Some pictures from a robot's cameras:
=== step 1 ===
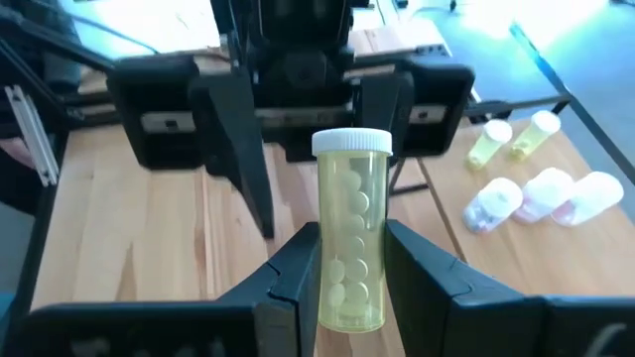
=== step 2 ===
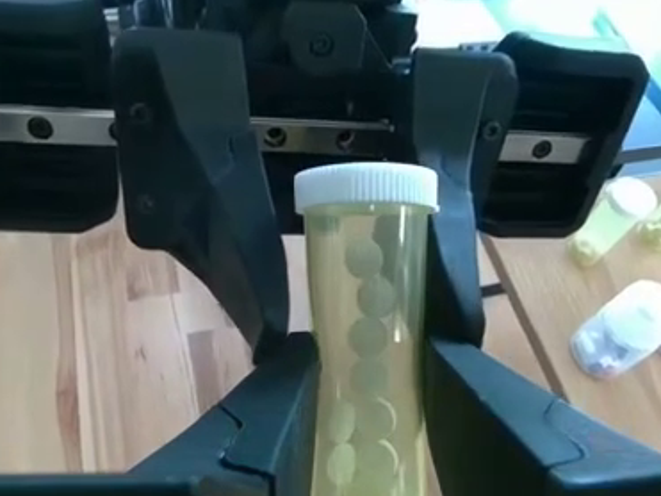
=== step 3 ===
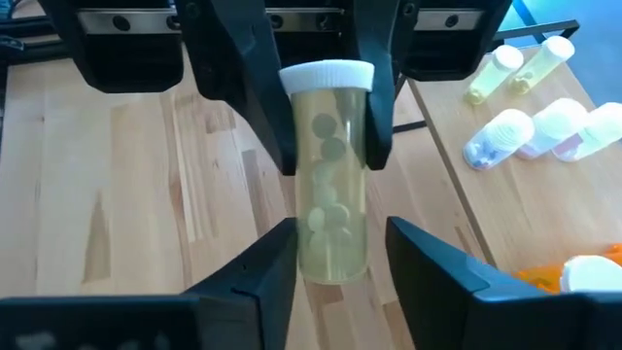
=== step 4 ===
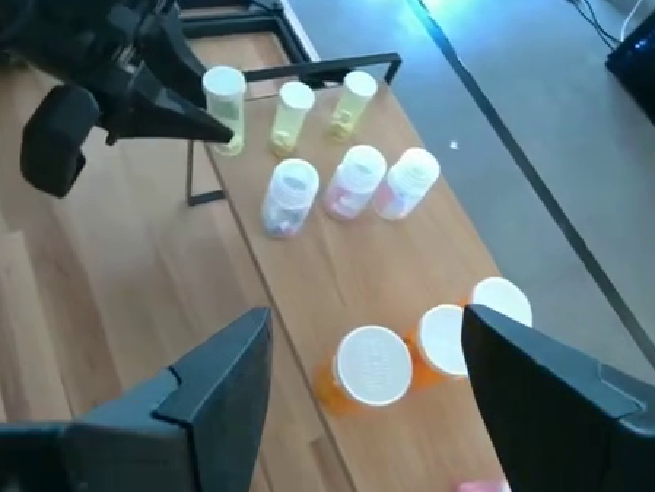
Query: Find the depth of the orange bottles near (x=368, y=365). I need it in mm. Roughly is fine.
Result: 268 mm.
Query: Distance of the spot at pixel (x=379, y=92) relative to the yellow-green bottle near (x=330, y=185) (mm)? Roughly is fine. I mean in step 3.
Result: 32 mm.
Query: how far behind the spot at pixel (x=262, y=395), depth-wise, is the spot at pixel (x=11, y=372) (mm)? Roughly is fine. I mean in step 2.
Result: 360 mm.
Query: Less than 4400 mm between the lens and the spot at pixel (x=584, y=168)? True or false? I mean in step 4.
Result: True.
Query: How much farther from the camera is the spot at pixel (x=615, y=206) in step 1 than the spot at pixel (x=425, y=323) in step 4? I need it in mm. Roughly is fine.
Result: 62 mm.
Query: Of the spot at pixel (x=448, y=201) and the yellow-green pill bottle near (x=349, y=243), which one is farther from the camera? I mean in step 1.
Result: The spot at pixel (x=448, y=201).
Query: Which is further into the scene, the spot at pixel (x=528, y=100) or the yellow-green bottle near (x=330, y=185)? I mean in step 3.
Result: The spot at pixel (x=528, y=100).
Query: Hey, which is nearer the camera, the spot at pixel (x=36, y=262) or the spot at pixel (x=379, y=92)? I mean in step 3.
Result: The spot at pixel (x=379, y=92).
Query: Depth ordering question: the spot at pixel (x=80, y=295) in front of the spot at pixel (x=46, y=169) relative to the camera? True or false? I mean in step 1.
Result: True.
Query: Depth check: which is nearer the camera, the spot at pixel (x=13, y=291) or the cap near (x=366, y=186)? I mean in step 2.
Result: The cap near (x=366, y=186).
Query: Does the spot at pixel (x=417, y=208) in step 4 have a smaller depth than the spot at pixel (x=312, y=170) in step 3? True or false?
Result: False.
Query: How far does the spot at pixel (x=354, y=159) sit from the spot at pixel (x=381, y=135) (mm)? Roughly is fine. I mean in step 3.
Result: 12 mm.
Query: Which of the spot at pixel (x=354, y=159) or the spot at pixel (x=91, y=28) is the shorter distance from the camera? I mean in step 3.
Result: The spot at pixel (x=354, y=159).
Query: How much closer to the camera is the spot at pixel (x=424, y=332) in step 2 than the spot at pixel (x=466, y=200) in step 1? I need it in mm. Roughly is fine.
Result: 249 mm.
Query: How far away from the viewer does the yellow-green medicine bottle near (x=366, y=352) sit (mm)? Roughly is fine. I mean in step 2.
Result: 101 mm.
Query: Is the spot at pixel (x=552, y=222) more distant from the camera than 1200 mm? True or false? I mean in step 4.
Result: True.
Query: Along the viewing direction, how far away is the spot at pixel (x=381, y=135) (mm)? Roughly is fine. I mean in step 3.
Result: 94 mm.
